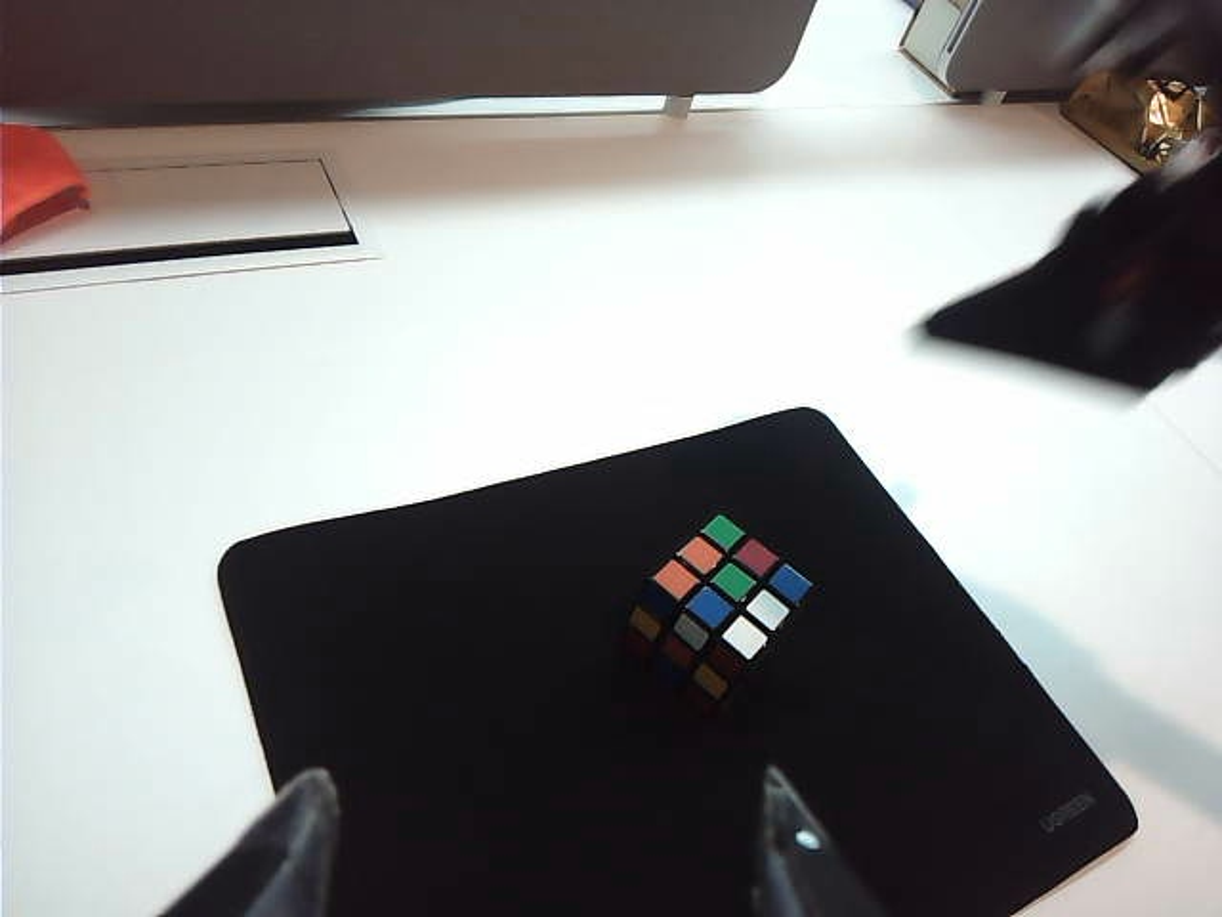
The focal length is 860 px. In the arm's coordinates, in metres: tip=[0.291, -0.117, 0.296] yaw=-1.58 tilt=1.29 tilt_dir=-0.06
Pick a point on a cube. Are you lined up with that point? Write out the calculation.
Cube: at (711, 608)
Going straight down, the gripper lands: below the image
Offset right in the image ≈ 0.084 m
Offset up in the image ≈ 0.178 m
Image right, in the arm's axes = (cos(yaw), sin(yaw)) = (cos(-1.58), sin(-1.58)) = (-0.009, -1.000)
Image up, in the arm's axes = (-sin(yaw), cos(yaw)) = (1.000, -0.009)
Move = offset right × image right + offset up × image up = 0.084 × (-0.009, -1.000) + 0.178 × (1.000, -0.009) = (0.177, -0.086) m
New position = tip + move = (0.291, -0.117) + (0.177, -0.086) = (0.468, -0.203) m
Distance to move = √(0.177² + (-0.086)²) = 0.197 m
Lined up (within 0.02 m)? 0.197 ≥ 0.02, so no
